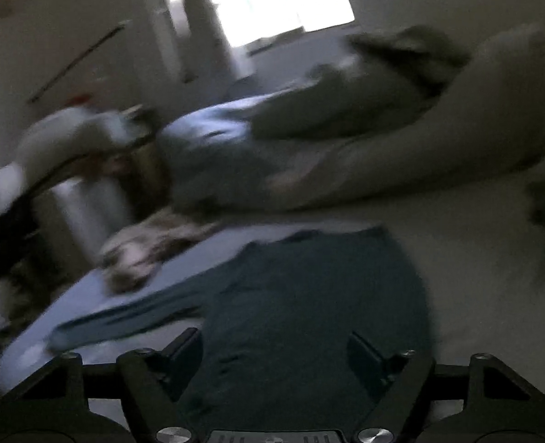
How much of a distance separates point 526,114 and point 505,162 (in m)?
0.151

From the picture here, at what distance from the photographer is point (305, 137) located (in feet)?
3.140

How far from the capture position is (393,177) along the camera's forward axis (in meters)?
0.805

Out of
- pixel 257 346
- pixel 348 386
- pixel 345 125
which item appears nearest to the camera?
pixel 348 386

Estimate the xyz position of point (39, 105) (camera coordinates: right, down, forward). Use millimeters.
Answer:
(-1599, -844, 1914)

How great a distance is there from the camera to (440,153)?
75.6 centimetres

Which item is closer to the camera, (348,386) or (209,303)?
(348,386)

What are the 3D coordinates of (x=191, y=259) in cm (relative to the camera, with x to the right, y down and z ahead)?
(-20.4, 9.5, 85.9)

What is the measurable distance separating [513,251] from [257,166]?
68.2cm

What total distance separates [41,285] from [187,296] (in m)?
1.365

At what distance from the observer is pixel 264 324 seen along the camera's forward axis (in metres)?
0.546

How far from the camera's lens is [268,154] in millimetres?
955

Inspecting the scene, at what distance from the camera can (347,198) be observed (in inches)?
34.06

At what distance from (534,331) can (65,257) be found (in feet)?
5.564

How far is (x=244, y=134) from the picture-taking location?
1.026 m

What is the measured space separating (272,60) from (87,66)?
1070mm

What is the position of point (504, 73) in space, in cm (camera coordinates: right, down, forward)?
(58.0, -39.2, 67.6)

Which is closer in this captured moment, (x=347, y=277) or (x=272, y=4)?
(x=347, y=277)

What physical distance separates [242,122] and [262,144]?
0.182 meters

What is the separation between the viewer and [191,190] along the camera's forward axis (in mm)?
1128

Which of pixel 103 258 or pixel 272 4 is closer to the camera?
pixel 103 258

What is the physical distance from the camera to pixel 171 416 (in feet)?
0.196

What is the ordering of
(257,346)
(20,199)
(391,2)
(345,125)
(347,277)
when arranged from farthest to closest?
(20,199)
(391,2)
(345,125)
(347,277)
(257,346)
